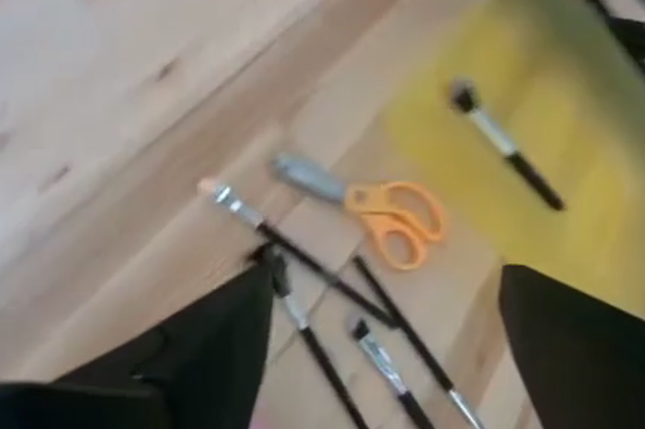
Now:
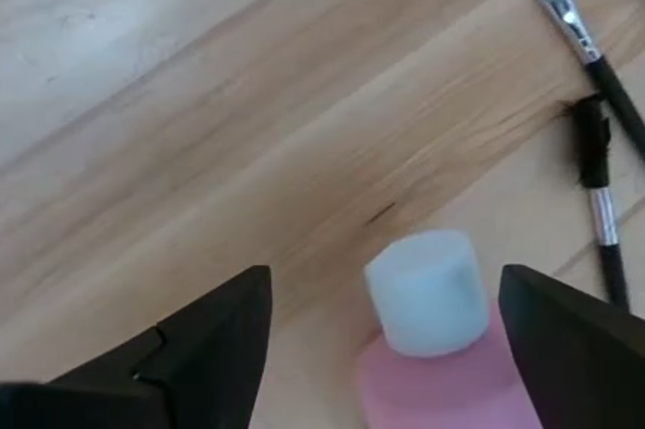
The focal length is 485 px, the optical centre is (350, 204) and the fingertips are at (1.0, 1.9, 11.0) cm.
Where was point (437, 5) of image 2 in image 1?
[151, 219]
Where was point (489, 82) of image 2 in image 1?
[197, 252]
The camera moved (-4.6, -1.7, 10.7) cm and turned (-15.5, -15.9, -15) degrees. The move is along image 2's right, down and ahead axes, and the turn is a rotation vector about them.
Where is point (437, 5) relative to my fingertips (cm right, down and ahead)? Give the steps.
Same point in image 1: (151, 219)
Lens distortion: small
Without the rotation = (151, 219) rotated by (15.5, 15.9, 15) degrees = (310, 56)
Shift in x = 310 - 437 = -127 px
Pixels from centre = 310 - 350 = -40 px
Depth = (focal length * move right - pixels from centre * move ahead) / shift = (485 * (-4.6) - (-40) * 10.7) / (-127) = (-2231 - (-428)) / (-127) = -1803 / (-127) = 14.2 cm
Right of the camera = (x - centre x) * depth / focal length = (437 - 350) * 14.2 / 485 = 2.5 cm
Down from the camera = (y - centre y) * depth / focal length = (5 - 204) * 14.2 / 485 = -5.8 cm
From the fingertips = (right, down, depth) - fingertips = (2.5, -5.8, 14.2) - (1.0, 1.9, 11.0) = (1.5, -7.7, 3.2) cm
Is that point where the fingertips would close? no
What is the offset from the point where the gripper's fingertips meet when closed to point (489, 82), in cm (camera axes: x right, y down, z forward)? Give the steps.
Same point in image 1: (197, 252)
Lens distortion: small
Without the rotation = (197, 252) rotated by (15.5, 15.9, 15) degrees = (344, 98)
Shift in x = 344 - 489 = -145 px
Pixels from centre = 344 - 350 = -6 px
Depth = (focal length * move right - pixels from centre * move ahead) / shift = (485 * (-4.6) - (-6) * 10.7) / (-145) = (-2231 - (-64.2)) / (-145) = -2166.8 / (-145) = 14.9 cm
Right of the camera = (x - centre x) * depth / focal length = (489 - 350) * 14.9 / 485 = 4.3 cm
Down from the camera = (y - centre y) * depth / focal length = (82 - 204) * 14.9 / 485 = -3.7 cm
From the fingertips = (right, down, depth) - fingertips = (4.3, -3.7, 14.9) - (1.0, 1.9, 11.0) = (3.3, -5.6, 3.9) cm
Is that point where the fingertips would close? no
